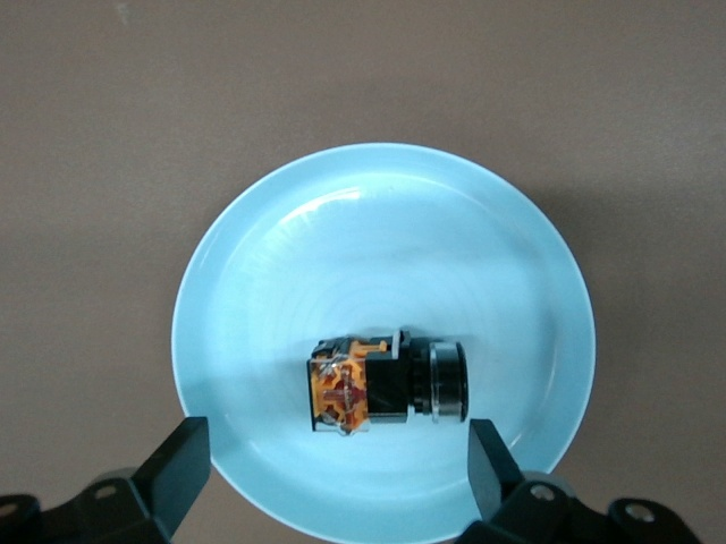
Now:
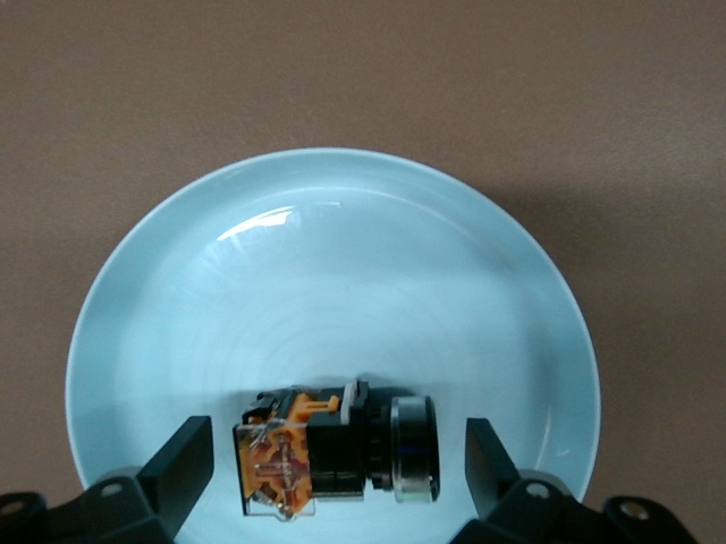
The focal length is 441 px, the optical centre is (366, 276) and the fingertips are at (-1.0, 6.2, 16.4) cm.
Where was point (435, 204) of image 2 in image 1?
[467, 189]
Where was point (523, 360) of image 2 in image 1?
[536, 324]
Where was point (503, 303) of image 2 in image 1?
[522, 276]
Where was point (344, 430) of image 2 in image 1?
[395, 363]
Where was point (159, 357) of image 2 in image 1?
[240, 310]
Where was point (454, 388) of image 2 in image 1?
[478, 339]
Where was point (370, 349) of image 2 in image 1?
[411, 306]
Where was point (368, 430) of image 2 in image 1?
[412, 365]
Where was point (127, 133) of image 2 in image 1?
[218, 128]
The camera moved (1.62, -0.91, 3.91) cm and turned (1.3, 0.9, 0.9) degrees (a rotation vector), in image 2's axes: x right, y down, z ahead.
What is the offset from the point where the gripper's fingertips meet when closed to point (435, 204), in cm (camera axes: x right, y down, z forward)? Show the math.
Same point in image 1: (467, 189)
Lens distortion: small
Without the rotation = (467, 189) rotated by (-1.3, -0.9, -0.9) degrees = (458, 198)
Shift in x = 458 − 435 = 23 px
Pixels from centre = 458 − 366 = 92 px
Depth = (focal length × move right − pixels from centre × move ahead) / shift = (441 × 1.62 − 92 × 3.91) / 23 = (714.42 − 359.72) / 23 = 354.7 / 23 = 15.4 cm
Right of the camera = (x − centre x) × depth / focal length = (435 − 366) × 15.4 / 441 = 2.4 cm
Down from the camera = (y − centre y) × depth / focal length = (204 − 276) × 15.4 / 441 = -2.5 cm
Offset = (right, down, depth) − fingertips = (2.4, -2.5, 15.4) − (-1.0, 6.2, 16.4) = (3.4, -8.7, -1.0) cm
Would closing now pinch that exact spot? no
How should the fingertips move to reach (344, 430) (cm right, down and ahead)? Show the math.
Same point in image 1: (395, 363)
Lens distortion: small
Without the rotation = (395, 363) rotated by (-1.3, -0.9, -0.9) degrees = (390, 373)
Shift in y = 373 − 430 = -57 px
Pixels from centre = 373 − 276 = 97 px
Depth = (focal length × move down − pixels from centre × move ahead) / shift = (441 × (-0.91) − 97 × 3.91) / (-57) = (-401.31 − 379.27) / (-57) = -780.58 / (-57) = 13.7 cm
Right of the camera = (x − centre x) × depth / focal length = (344 − 366) × 13.7 / 441 = -0.7 cm
Down from the camera = (y − centre y) × depth / focal length = (430 − 276) × 13.7 / 441 = 4.8 cm
Offset = (right, down, depth) − fingertips = (-0.7, 4.8, 13.7) − (-1.0, 6.2, 16.4) = (0.3, -1.4, -2.7) cm
Would closing now pinch that exact spot? maybe
